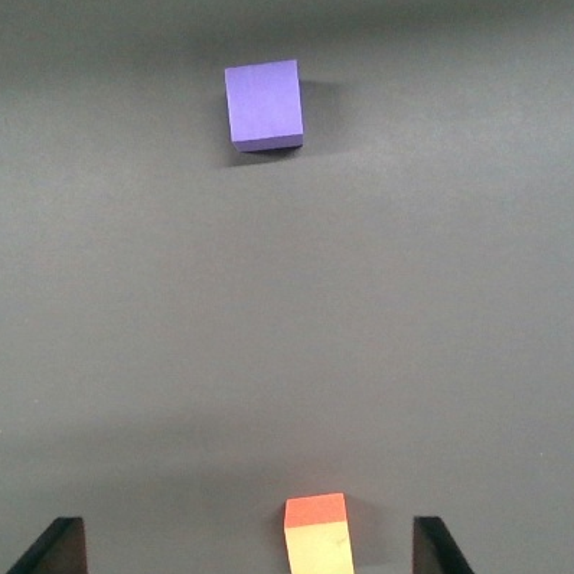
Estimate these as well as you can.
Planning a pinch grasp on the purple block at column 263, row 91: how wide is it?
About 6.0 centimeters.
Order the purple block at column 263, row 91 and the orange block at column 318, row 538 by distance to the camera: which is closest?
The purple block, by the look of it.
Distance from the orange block at column 318, row 538 to the purple block at column 263, row 91?
Around 40.6 centimeters, point to point.
